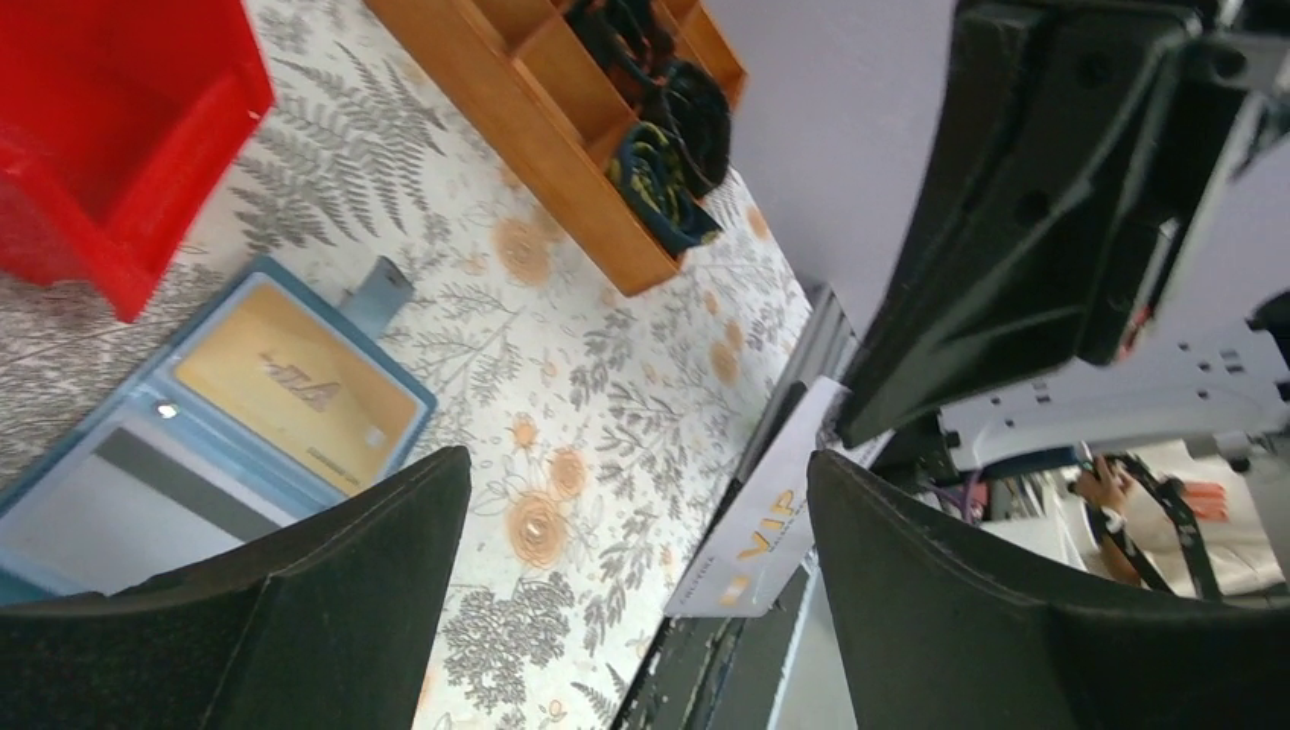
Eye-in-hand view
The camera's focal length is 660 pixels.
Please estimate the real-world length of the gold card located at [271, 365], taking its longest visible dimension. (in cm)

8.6 cm.

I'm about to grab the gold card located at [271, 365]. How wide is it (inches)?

2.1 in.

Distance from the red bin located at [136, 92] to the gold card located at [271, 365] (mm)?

123 mm.

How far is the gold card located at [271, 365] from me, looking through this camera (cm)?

26.4 cm.

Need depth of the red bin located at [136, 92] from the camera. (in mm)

261 mm.

